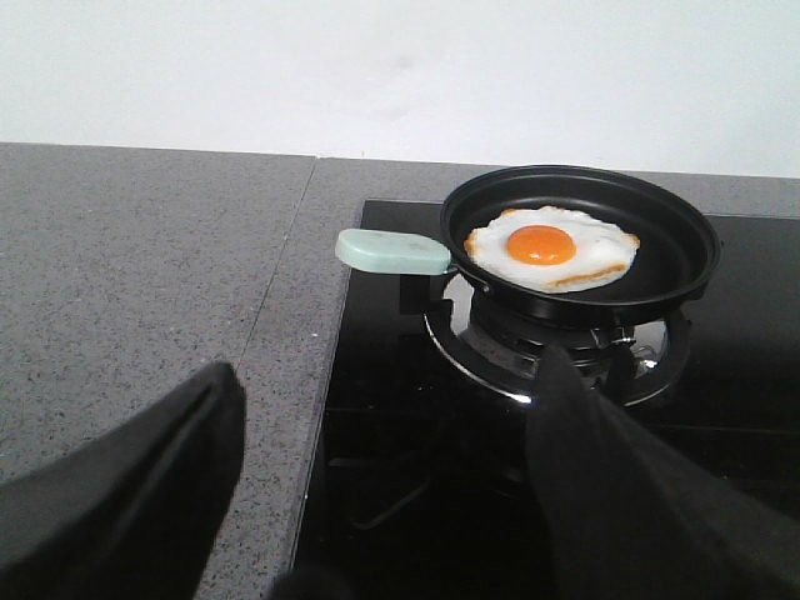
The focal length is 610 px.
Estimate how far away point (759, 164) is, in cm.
65.5
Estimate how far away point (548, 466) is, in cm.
11.1
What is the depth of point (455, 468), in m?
0.331
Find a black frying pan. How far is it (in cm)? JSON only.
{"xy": [681, 244], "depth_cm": 39.0}
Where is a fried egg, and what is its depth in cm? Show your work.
Location: (550, 245)
Edge pixels: (471, 233), (629, 266)
Size in the image = sqrt((629 - 471)**2 + (266 - 233)**2) = 161 px
Actual size ~ 9.9 cm
Distance = focal length * actual size / size in the image = 610 * 9.9 / 161 = 37.5 cm
